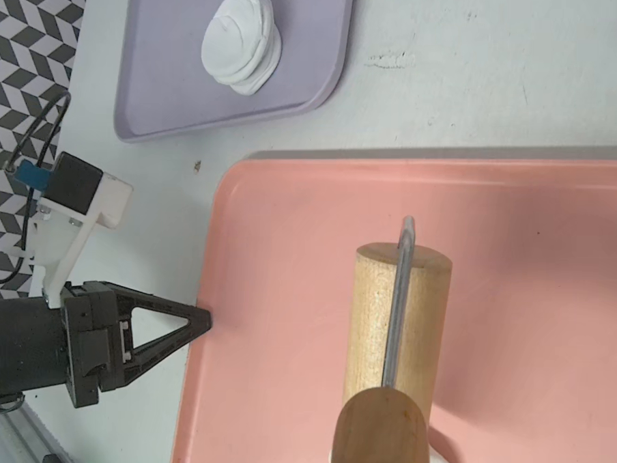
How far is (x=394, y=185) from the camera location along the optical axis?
0.285 metres

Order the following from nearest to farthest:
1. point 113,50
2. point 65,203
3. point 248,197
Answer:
point 65,203
point 248,197
point 113,50

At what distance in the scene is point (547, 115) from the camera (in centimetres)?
23.3

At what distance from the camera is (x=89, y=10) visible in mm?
654

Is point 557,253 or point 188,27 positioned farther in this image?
point 188,27

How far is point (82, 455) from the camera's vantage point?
19.13 inches

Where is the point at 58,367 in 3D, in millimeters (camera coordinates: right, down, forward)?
(-163, 85, 304)

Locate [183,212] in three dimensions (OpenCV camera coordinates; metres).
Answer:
(-0.111, -0.013, 0.430)

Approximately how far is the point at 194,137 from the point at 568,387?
0.362m

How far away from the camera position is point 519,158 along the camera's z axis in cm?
23.8

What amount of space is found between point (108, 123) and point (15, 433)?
39.4 cm

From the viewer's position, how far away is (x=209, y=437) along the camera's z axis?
359 millimetres

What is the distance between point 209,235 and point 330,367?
0.154 m

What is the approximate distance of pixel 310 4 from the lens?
367 mm

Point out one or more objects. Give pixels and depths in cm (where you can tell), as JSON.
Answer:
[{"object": "dumpling wrappers", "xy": [241, 41], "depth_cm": 37.3}, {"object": "bent steel wire", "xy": [396, 304]}]

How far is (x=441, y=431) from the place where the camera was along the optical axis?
0.761ft

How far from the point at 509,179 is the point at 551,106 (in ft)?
0.126

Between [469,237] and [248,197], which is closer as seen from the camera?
[469,237]
